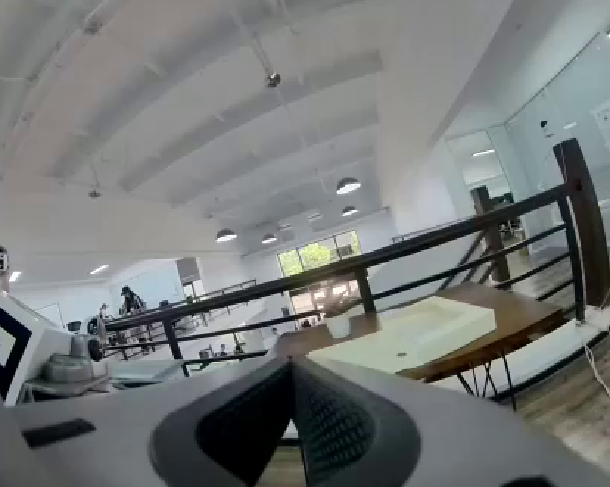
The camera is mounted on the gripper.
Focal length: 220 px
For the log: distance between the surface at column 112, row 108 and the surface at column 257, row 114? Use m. It comes to 2.138 m.
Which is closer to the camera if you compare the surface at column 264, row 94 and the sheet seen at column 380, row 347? The sheet seen at column 380, row 347 is closer to the camera.
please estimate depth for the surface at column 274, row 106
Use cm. 329.0 cm or so.
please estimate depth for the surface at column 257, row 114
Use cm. Depth: 329.9 cm.
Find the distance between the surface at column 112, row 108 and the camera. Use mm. Maybe 2041 mm.
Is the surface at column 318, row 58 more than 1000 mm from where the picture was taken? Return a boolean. True
